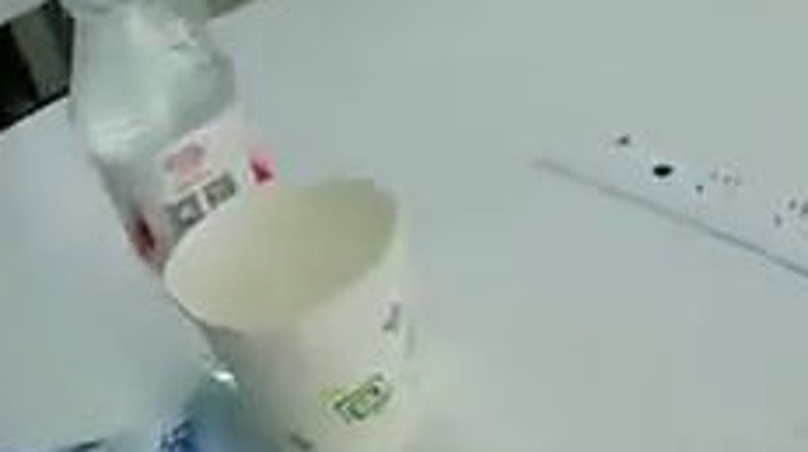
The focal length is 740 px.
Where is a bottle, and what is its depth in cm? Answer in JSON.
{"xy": [159, 117], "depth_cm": 23.2}
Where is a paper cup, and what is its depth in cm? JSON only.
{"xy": [288, 275], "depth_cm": 22.5}
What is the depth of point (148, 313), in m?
0.358
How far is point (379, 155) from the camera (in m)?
0.423
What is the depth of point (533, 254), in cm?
32.1
